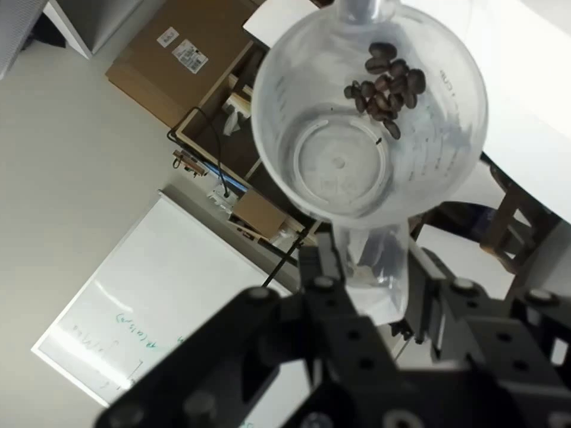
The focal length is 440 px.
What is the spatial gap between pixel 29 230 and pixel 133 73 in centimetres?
105.2

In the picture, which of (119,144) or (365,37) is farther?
(119,144)

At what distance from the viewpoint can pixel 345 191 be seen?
0.600 feet

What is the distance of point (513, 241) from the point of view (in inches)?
53.70

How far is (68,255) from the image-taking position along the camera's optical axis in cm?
241.3

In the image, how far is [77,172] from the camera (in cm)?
246.3

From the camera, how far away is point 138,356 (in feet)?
7.768

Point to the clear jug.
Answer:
(338,164)

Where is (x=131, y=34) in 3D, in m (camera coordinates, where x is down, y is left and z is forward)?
(-1.038, 0.892, 2.516)

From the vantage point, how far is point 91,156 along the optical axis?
2472mm

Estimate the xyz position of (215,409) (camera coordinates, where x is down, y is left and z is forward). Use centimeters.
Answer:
(4.0, 1.4, 9.0)

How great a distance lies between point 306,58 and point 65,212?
2586mm

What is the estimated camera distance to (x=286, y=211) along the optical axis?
192.6 cm

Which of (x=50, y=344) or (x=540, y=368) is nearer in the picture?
(x=540, y=368)

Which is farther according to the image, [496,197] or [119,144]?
[119,144]

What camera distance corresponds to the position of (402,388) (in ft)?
0.267

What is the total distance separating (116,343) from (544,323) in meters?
2.550

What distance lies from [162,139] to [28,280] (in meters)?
1.071
